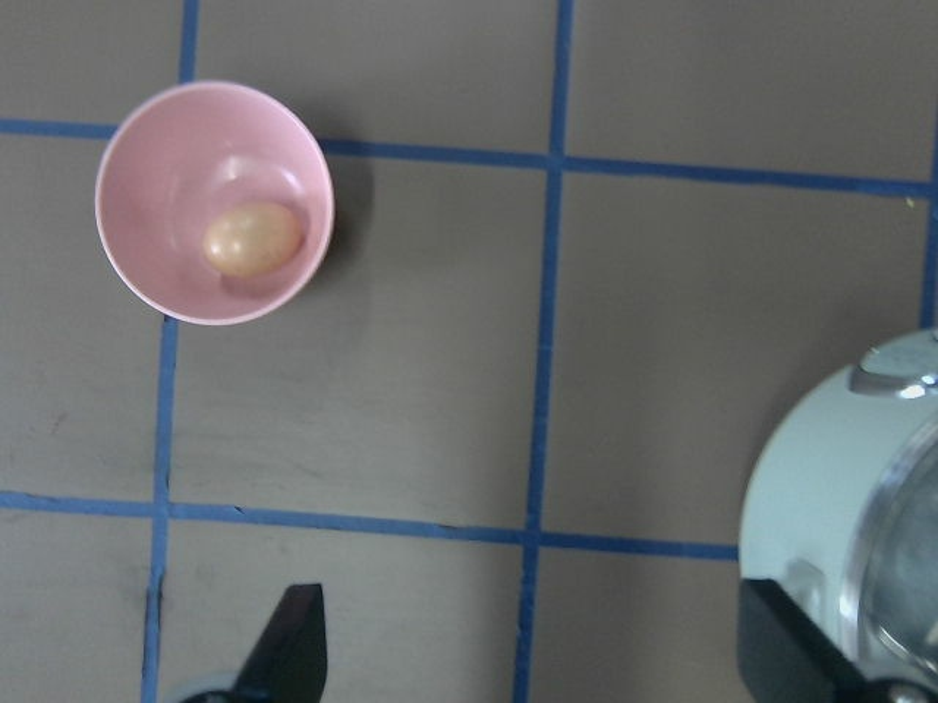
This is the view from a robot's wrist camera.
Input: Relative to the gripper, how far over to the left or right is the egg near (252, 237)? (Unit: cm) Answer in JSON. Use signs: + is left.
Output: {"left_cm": 14.5}
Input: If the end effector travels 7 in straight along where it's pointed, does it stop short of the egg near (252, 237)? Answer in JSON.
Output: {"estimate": true}
